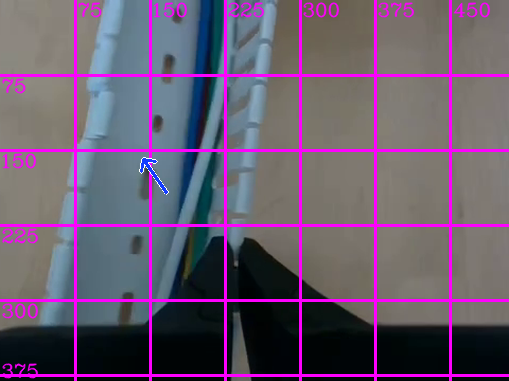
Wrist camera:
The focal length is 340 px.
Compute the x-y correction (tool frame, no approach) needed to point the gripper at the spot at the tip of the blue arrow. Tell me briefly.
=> Jog 1.4 in to the left and 0.8 in up.
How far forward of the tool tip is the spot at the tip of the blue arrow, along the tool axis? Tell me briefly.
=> Approximately 1.5 in.
